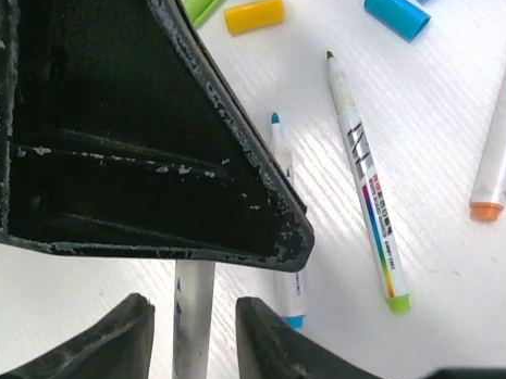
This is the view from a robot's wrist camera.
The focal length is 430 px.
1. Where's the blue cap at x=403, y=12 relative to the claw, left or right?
Hmm, right.
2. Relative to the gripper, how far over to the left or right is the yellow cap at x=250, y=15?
2.8 centimeters to the right, roughly.
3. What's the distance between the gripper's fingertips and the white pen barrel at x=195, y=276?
I estimate 2.1 centimeters.
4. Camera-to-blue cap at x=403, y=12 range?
The depth is 19.8 centimeters.
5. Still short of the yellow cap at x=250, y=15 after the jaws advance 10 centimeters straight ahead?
yes
